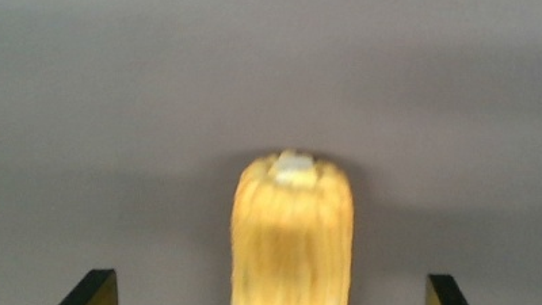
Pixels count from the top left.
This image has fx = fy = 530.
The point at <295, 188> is 0.03 metres above the tabletop.
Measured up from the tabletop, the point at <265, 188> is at 0.04 metres.
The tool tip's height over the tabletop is 0.08 metres.
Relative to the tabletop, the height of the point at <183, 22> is 0.00 metres.
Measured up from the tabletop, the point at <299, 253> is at 0.04 metres.
